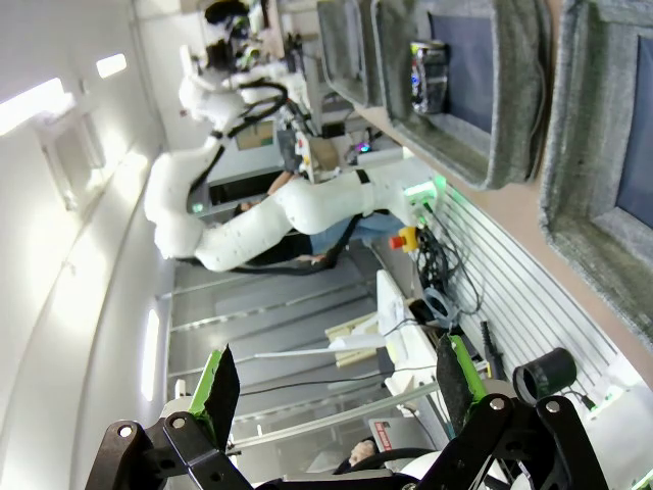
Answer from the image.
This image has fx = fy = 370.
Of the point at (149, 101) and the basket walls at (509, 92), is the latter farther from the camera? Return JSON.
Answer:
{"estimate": false}
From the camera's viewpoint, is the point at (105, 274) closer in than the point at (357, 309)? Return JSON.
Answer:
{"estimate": true}
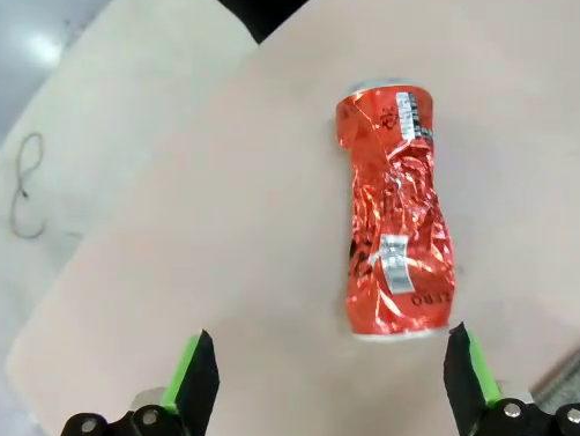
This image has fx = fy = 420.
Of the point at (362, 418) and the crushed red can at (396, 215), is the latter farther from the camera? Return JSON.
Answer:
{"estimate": false}
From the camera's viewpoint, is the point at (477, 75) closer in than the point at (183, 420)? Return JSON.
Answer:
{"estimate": false}
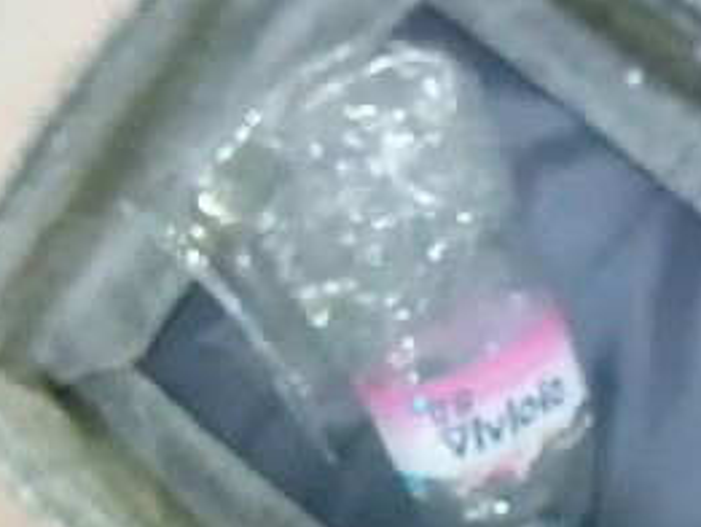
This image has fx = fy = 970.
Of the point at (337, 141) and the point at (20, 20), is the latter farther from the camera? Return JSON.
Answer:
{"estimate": true}
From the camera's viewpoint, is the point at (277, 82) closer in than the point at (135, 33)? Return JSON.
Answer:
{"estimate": false}
